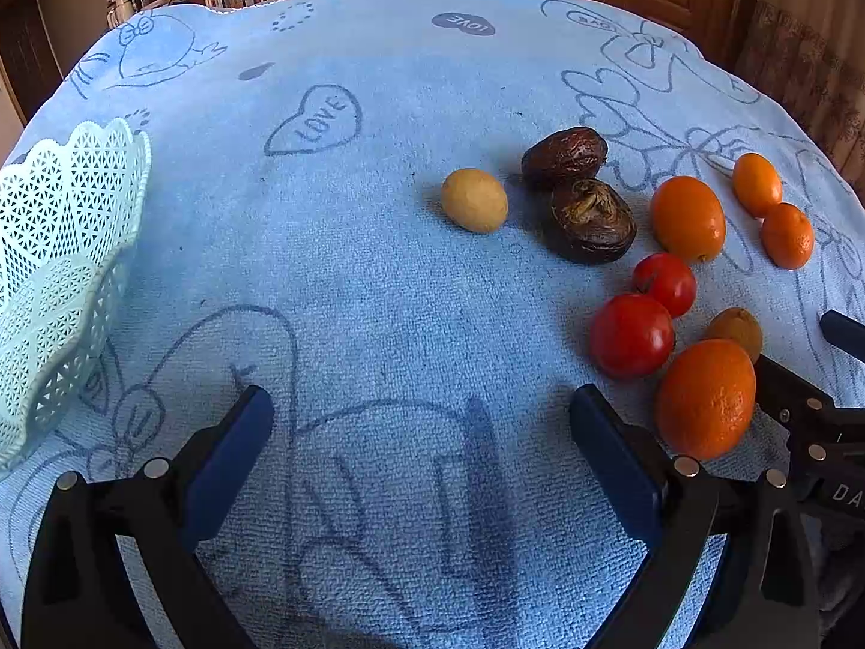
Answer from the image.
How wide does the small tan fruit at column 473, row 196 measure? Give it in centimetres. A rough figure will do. 3cm.
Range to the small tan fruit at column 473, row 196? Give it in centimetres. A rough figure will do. 14cm.
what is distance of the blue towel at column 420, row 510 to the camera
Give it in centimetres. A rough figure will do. 9cm.
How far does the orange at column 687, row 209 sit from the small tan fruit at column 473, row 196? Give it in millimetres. 95mm.
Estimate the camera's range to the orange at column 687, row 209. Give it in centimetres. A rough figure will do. 12cm.
